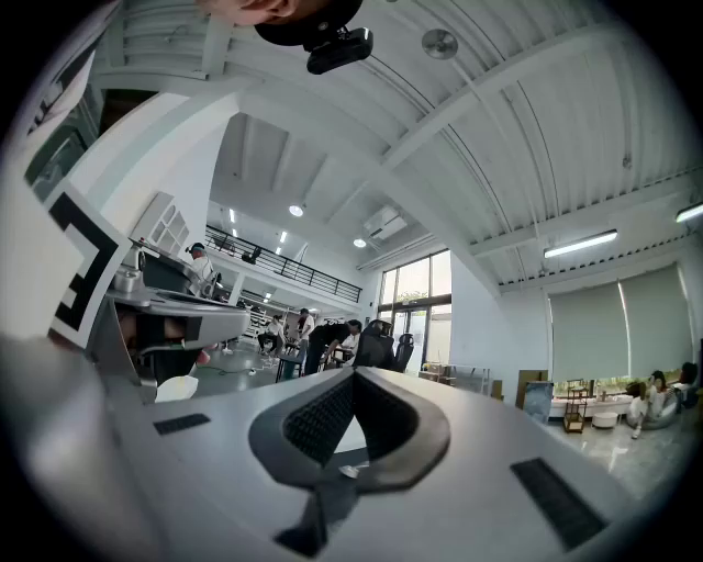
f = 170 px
The scene depth at the surface at (x=222, y=380) is 1.6 metres.
From the viewpoint of this photo, the surface at (x=415, y=270) is 6.2 metres away.
The camera is separated from the surface at (x=420, y=336) by 5.1 metres.
The surface at (x=272, y=312) has a depth from the camera of 6.9 metres.
The distance from the camera to the surface at (x=489, y=242) is 2.1 metres.
The surface at (x=401, y=271) lies at roughly 6.9 metres from the camera.
